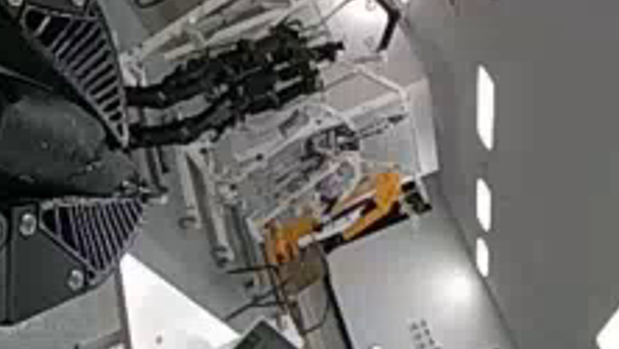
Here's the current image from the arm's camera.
Estimate the camera's range to point [489, 297]. about 7.69 m
Distance of point [338, 269] from the lens? about 7.46 m
What's the front-to-back distance from point [494, 71] to point [408, 316], relative to the camera? about 2.21 m
Find the depth of point [9, 12]. about 0.13 m
please estimate depth for point [592, 20] about 3.28 m
What is the distance between the camera and point [539, 213]? about 5.34 m
